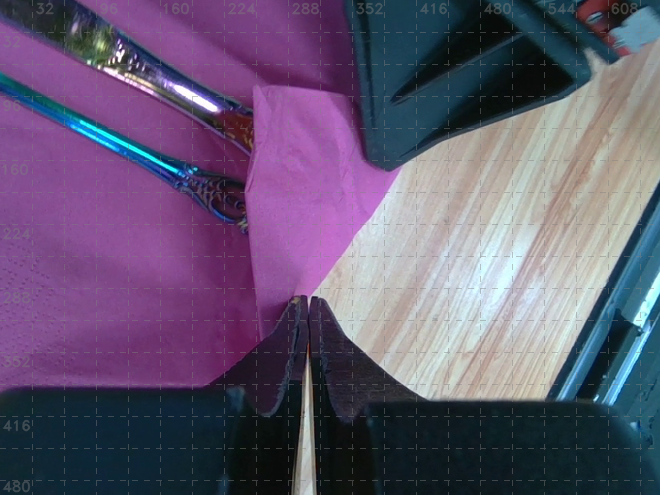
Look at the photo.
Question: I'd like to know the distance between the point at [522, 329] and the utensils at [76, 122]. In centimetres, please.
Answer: 22.9 centimeters

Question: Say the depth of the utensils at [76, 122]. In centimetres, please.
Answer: 13.7 centimeters

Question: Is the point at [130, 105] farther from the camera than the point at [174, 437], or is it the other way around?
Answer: the point at [130, 105]

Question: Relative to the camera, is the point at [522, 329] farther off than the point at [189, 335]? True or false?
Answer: true

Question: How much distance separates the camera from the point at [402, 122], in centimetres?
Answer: 14.8 centimeters

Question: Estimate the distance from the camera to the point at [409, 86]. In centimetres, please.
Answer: 13.4 centimeters

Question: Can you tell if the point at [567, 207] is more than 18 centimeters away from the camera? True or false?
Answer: true

